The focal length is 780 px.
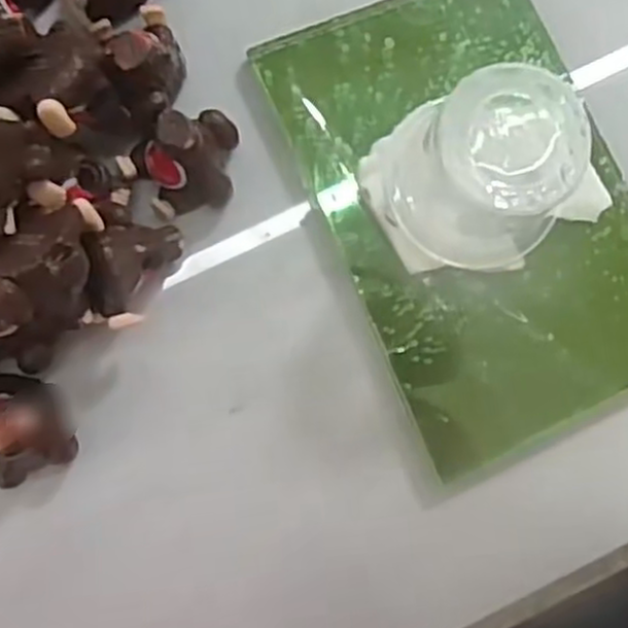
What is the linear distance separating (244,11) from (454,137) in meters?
0.07

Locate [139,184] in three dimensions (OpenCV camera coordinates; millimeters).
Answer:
(-38, -28, 173)

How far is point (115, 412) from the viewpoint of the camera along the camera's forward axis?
173mm

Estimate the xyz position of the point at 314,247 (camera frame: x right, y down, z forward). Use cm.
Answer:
(0.0, -1.5, 17.4)

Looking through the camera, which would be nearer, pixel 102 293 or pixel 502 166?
pixel 502 166

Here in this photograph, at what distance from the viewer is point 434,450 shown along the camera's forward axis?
0.17 m

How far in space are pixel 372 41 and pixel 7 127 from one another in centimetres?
7.9

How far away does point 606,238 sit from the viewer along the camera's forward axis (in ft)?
0.56

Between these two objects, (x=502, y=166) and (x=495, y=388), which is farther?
(x=495, y=388)

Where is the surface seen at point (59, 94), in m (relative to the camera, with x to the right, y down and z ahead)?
(-0.047, -0.040, 0.146)

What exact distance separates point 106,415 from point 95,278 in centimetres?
3.4

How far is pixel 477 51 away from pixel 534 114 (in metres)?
0.04

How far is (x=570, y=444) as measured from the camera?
0.18 m

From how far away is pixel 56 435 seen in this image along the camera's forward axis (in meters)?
0.16

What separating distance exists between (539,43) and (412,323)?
2.73 inches

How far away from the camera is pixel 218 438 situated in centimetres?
17.4

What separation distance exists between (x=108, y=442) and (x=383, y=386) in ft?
0.20

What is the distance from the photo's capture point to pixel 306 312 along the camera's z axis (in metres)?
0.17

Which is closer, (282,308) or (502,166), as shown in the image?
(502,166)

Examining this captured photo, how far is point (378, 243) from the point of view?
0.17m

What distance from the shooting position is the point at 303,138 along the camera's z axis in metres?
0.17
